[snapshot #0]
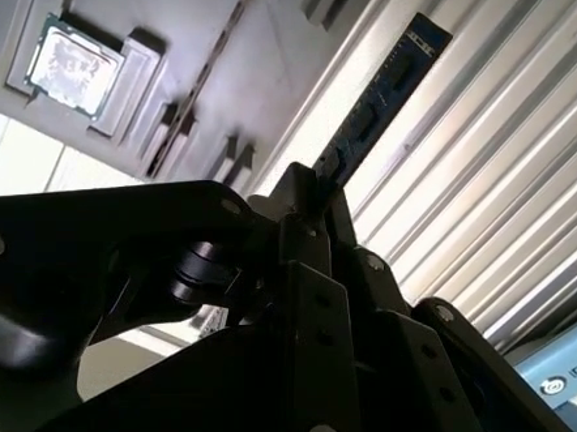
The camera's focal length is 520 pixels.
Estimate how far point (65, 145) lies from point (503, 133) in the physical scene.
239 mm
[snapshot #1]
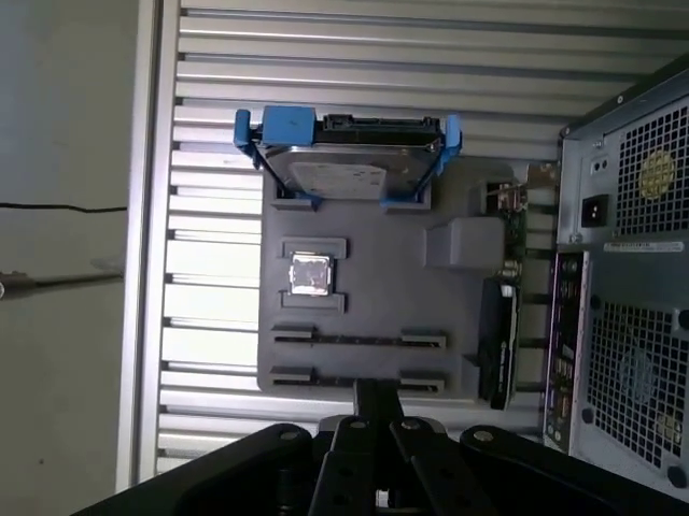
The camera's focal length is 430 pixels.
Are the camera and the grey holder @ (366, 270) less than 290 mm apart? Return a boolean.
false
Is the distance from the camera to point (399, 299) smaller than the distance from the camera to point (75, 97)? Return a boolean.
true
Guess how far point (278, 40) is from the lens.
374 mm
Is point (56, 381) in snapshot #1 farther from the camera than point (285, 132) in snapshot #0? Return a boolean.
true
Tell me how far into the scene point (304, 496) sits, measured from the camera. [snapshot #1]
106 mm
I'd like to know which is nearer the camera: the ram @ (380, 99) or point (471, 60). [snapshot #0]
the ram @ (380, 99)
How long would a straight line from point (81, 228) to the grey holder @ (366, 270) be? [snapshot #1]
1159 mm
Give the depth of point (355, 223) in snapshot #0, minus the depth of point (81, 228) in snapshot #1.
-904 mm
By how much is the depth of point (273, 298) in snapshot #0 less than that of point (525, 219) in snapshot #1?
187 mm
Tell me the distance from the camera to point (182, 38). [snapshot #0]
248 mm
